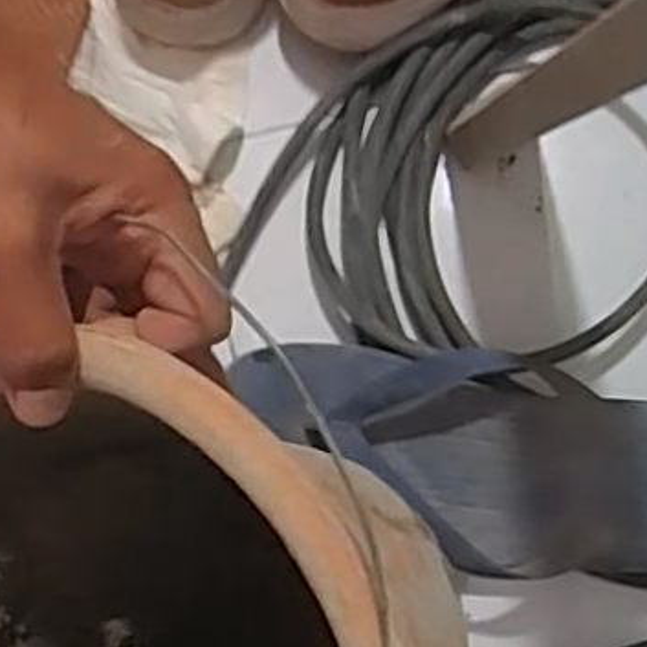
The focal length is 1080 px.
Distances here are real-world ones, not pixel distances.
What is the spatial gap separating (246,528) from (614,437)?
0.195 meters

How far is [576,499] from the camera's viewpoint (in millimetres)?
542

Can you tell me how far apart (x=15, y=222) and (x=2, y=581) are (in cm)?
20.8

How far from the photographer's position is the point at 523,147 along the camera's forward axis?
0.610m

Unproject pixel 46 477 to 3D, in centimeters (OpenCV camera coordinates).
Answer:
(-11.0, 6.2, 44.8)

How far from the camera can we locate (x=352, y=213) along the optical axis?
603 mm

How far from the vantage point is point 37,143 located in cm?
32.4

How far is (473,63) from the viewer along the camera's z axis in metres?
0.616

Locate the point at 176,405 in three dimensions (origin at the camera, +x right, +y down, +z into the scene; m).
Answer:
(-0.044, 0.025, 0.334)

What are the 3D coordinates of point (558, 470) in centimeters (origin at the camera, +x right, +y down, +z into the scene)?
(12.1, 7.5, 54.6)

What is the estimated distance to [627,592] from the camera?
1.835 feet

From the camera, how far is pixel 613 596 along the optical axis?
56.0cm

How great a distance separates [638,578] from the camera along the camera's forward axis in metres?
0.554

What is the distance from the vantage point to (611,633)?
55.4cm
